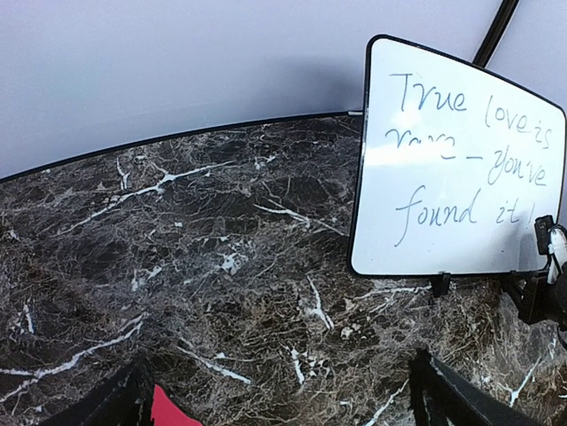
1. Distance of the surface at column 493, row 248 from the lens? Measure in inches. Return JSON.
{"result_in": 14.6}
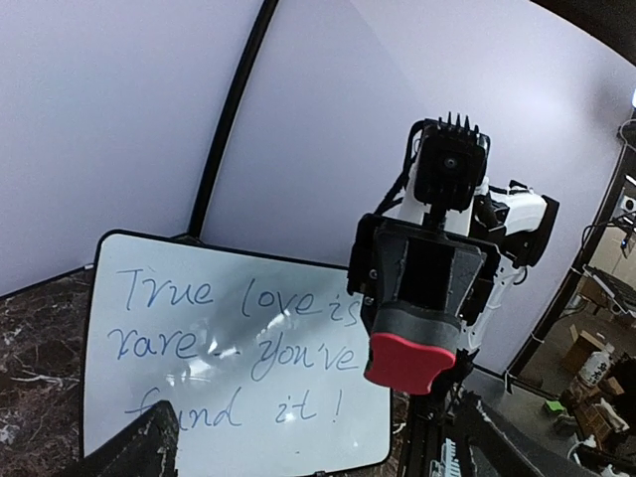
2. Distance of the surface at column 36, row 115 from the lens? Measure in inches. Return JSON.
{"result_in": 15.9}
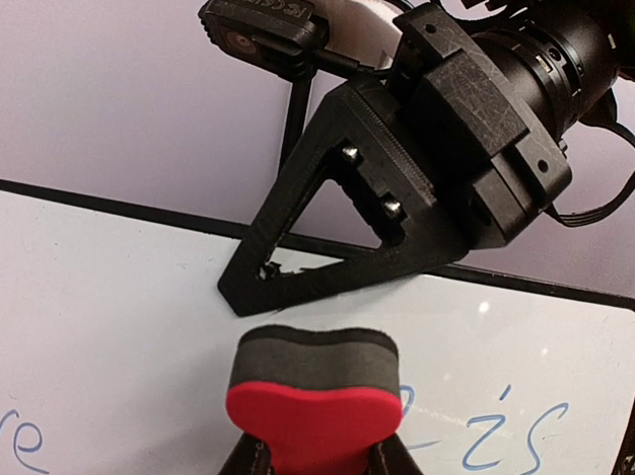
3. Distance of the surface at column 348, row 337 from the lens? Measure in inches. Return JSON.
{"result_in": 2.8}
